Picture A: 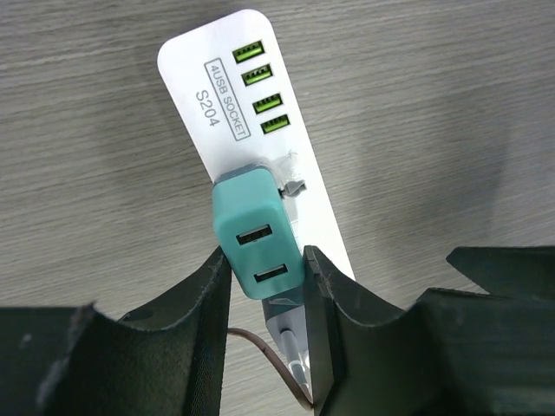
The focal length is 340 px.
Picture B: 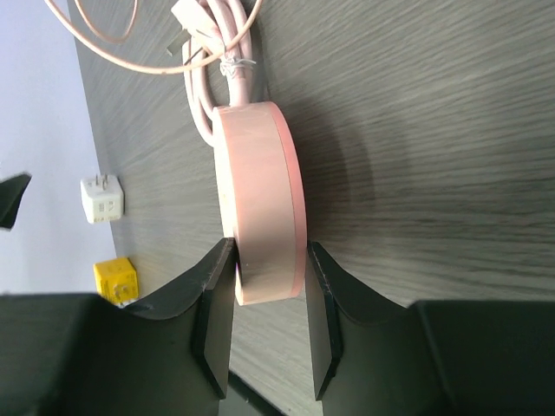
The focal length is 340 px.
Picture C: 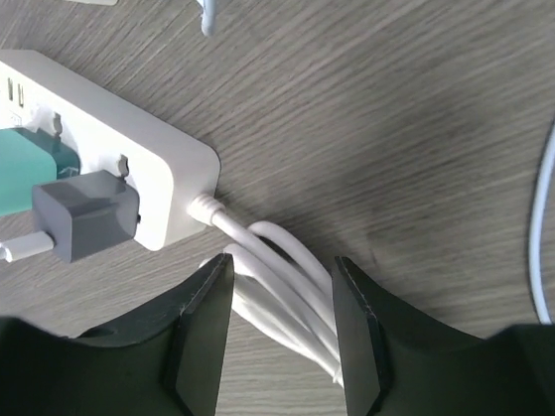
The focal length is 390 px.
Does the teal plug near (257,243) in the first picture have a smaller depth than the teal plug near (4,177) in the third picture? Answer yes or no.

yes

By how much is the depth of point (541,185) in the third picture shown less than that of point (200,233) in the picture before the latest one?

20.5 cm

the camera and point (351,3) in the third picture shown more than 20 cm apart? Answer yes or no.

no

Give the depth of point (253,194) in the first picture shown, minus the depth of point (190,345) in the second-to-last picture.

5.3 cm

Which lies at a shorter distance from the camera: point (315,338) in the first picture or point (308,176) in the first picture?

point (315,338) in the first picture

